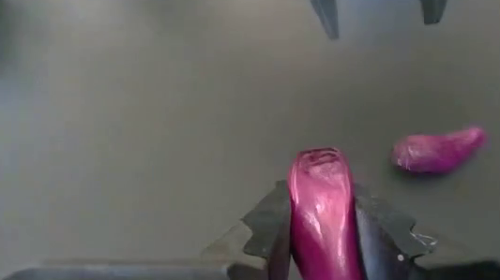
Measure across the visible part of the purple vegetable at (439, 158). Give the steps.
Actual size ≈ 2.0 cm
Edge pixels: (436, 135), (441, 172)
Apparent size = √((441 − 436)² + (172 − 135)²) = 37 px
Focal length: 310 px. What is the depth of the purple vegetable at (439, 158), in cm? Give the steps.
Depth = focal length × actual size / apparent size = 310 × 2.0 / 37 = 16.8 cm
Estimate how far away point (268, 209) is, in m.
0.082
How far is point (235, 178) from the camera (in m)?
0.189
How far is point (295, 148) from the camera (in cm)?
19.3
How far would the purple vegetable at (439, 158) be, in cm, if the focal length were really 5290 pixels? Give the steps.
Depth = focal length × actual size / apparent size = 5290 × 2.0 / 37 = 285.9 cm
